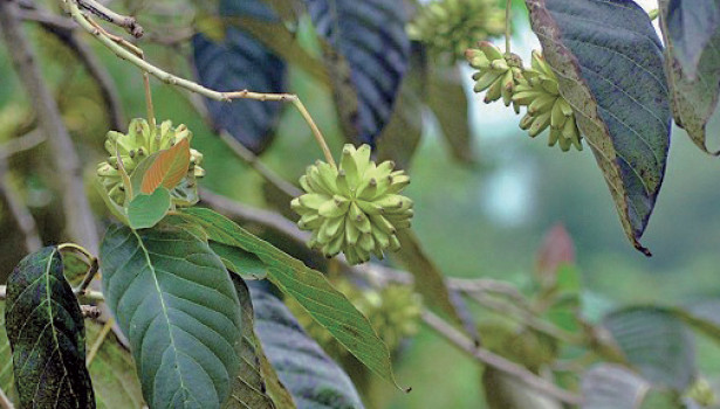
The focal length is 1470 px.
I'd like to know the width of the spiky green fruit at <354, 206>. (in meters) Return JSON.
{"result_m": 0.040}
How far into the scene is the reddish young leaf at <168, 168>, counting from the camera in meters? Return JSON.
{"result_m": 0.463}
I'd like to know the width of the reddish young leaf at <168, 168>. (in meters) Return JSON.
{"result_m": 0.010}
